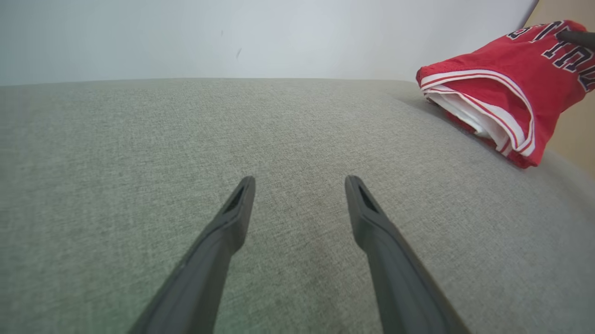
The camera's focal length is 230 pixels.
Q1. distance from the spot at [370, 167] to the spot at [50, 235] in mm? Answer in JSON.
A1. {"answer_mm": 192}

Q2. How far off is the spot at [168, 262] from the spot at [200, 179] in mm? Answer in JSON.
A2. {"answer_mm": 52}

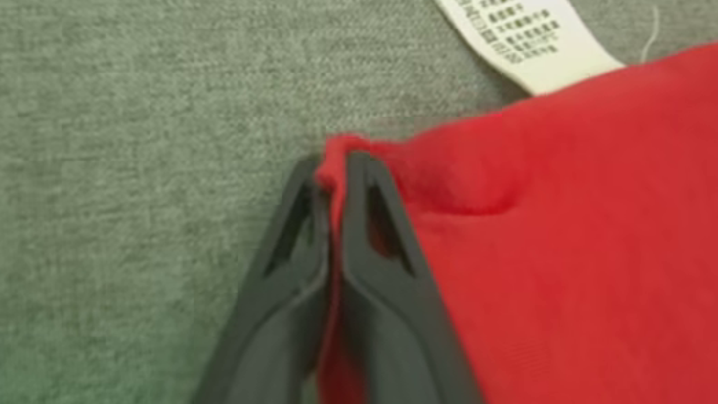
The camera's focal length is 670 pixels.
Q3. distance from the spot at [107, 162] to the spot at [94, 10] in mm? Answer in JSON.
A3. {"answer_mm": 24}

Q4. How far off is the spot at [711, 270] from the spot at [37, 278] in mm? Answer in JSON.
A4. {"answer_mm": 104}

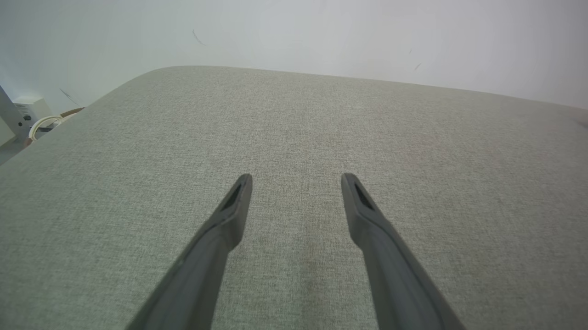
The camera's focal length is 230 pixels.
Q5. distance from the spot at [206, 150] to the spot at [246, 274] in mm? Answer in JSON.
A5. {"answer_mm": 118}

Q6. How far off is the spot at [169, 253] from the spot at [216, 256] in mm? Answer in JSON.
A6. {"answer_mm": 93}

